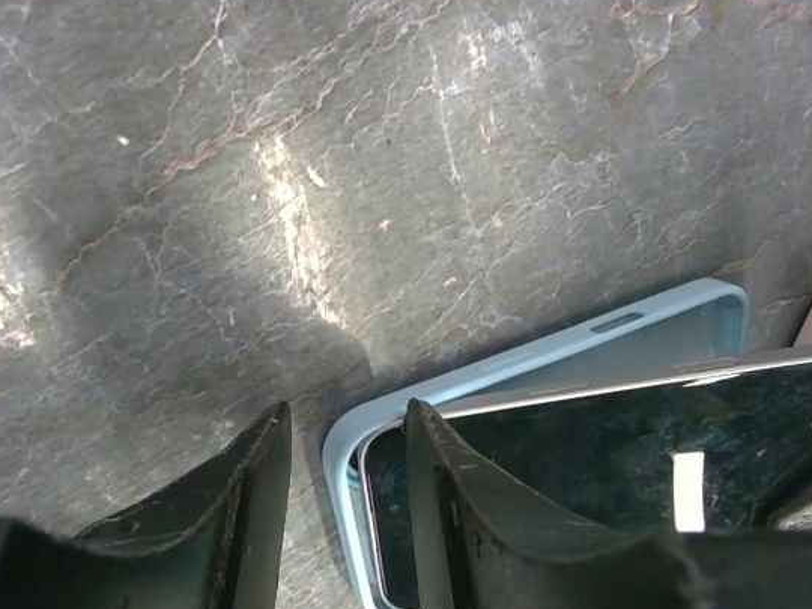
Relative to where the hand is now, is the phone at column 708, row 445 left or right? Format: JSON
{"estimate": "right"}

